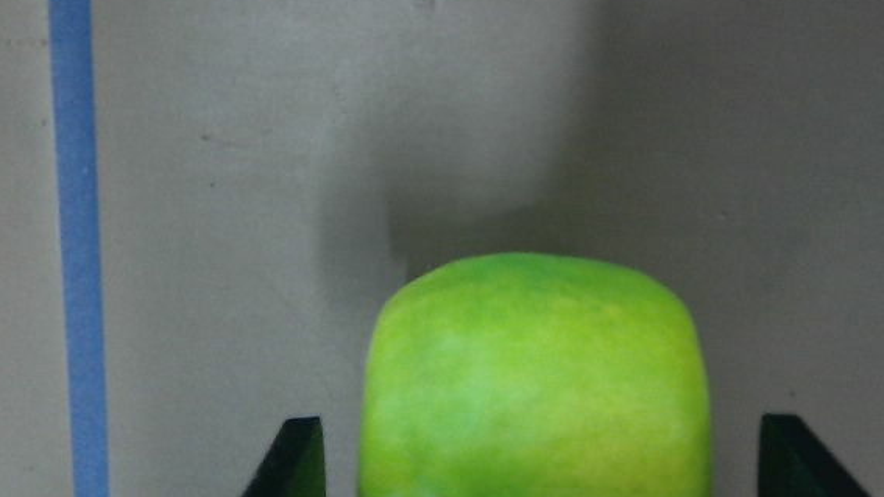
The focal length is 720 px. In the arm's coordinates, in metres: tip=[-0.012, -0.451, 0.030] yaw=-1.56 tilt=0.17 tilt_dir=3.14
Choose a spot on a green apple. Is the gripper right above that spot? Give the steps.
Green apple: pixel (540, 390)
Where the gripper would land: (535, 350)
Offset right in the image ~ -0.003 m
Offset up in the image ~ 0.028 m (as if seen from straight overhead; perspective puts the point's pixel below the landing spot)
Image right, in the arm's axes = (cos(yaw), sin(yaw)) = (cos(-1.56), sin(-1.56)) = (0.011, -1.000)
Image up, in the arm's axes = (-sin(yaw), cos(yaw)) = (1.000, 0.011)
Move = offset right * image right + offset up * image up = -0.003 * (0.011, -1.000) + 0.028 * (1.000, 0.011) = (0.028, 0.003) m
Goal = tip + move = (-0.012, -0.451) + (0.028, 0.003) = (0.016, -0.448) m
Distance to move = sqrt(0.028**2 + 0.003**2) = 0.028 m
Lined up (within 0.02 m)? 0.028 >= 0.02, so no
